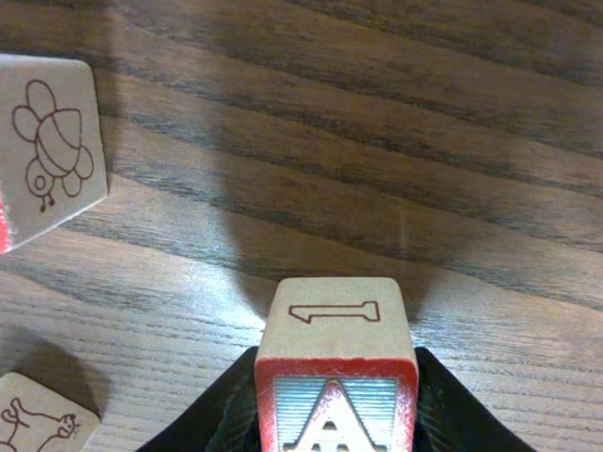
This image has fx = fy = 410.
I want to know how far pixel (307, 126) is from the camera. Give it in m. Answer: Relative to the camera, pixel (307, 126) sits at a depth of 0.086 metres.
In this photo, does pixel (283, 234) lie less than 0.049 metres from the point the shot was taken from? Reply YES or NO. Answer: NO
